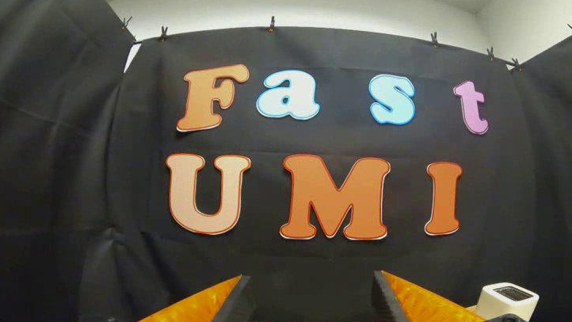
Input: is the camera less than 0.33 meters away from the surface at (x=396, y=198)
Return JSON.
Output: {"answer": false}
Input: is the camera less than 1.5 meters away from the surface at (x=519, y=203)
Return JSON.
Output: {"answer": true}
Input: is the camera less than 0.4 meters away from the surface at (x=150, y=244)
Return JSON.
Output: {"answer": false}
